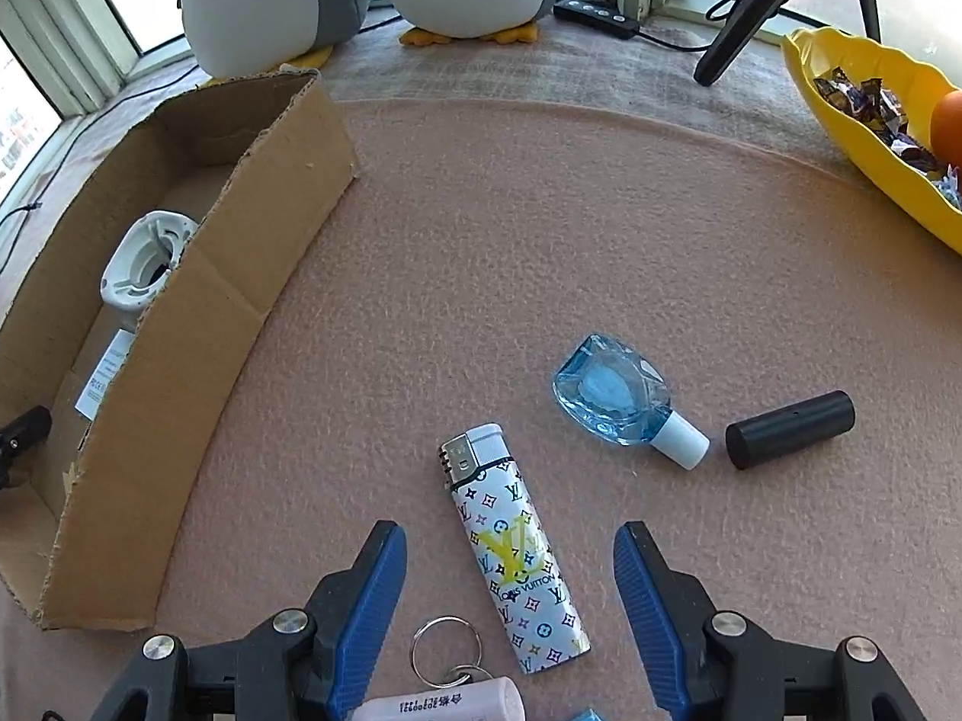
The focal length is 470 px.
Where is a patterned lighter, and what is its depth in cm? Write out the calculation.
Pixel: (513, 560)
Opposite edges: (477, 563), (544, 535)
Span in the image = sqrt((544 - 477)^2 + (563 - 535)^2) = 73 px
Physical span: about 2.3 cm
Depth = focal length * physical span / span in the image = 470 * 2.3 / 73 = 14.8 cm
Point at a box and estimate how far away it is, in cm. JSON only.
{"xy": [216, 308], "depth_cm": 15.4}
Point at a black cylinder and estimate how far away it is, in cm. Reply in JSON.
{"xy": [790, 427], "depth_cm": 14.1}
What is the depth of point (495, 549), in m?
0.14
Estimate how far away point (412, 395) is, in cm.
17.4
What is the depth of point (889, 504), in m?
0.14
